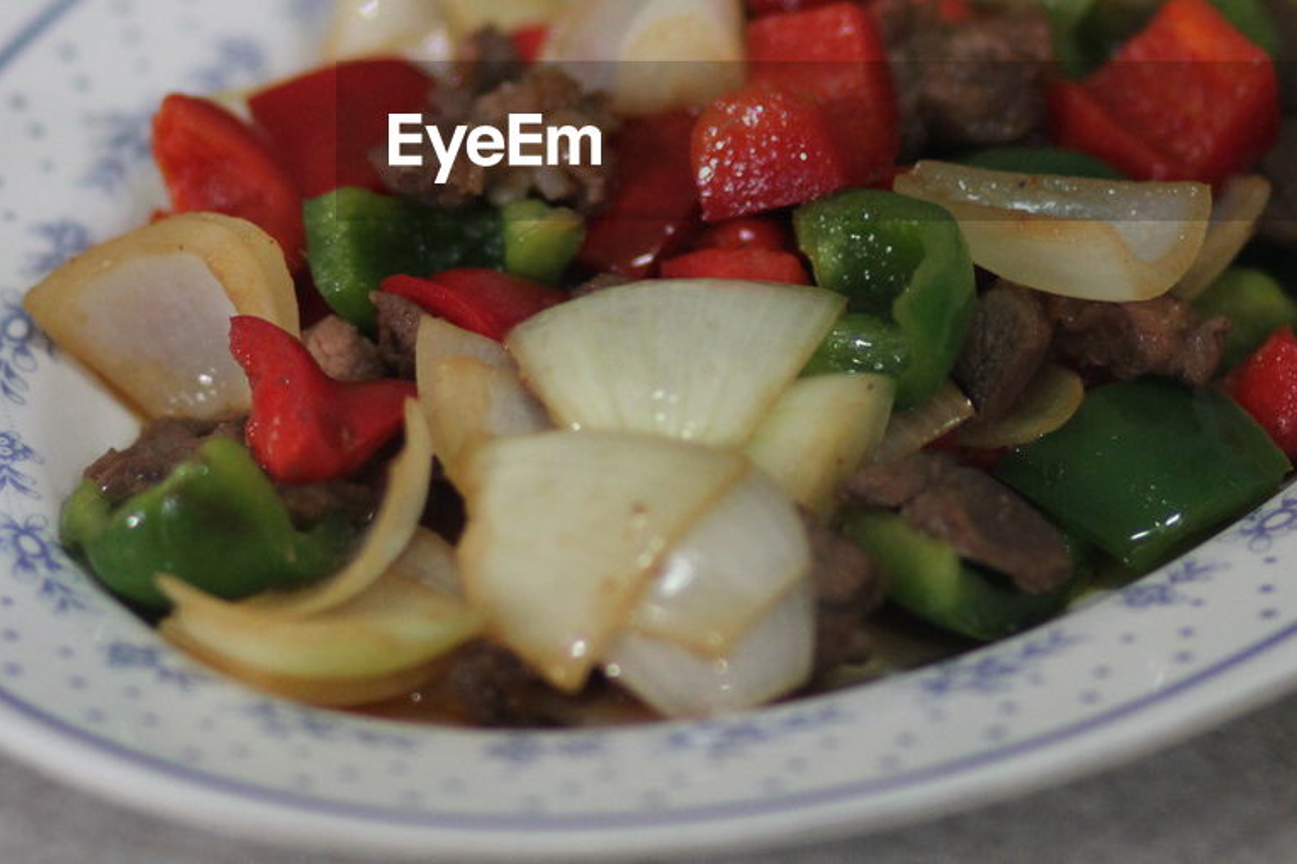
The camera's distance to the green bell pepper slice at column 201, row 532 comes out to 39 cm.
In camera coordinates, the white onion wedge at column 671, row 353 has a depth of 40 cm.
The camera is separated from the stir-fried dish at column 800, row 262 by 42 cm.
